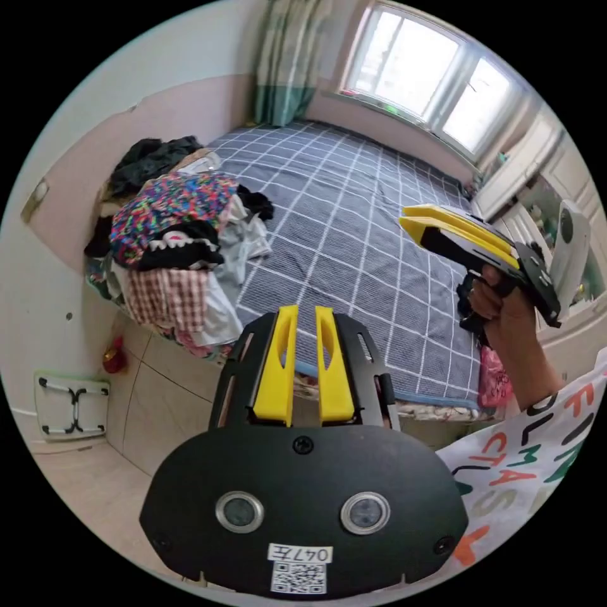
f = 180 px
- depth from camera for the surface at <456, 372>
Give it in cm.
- Somewhere near 56.2 cm.
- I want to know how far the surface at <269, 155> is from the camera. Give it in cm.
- Its depth is about 82.7 cm.
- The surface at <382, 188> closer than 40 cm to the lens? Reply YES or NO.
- NO
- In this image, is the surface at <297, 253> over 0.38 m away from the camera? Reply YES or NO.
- YES
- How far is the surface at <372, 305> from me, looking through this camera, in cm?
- 59.4 cm.
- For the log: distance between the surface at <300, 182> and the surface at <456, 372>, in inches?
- Roughly 44.5 in in a straight line.
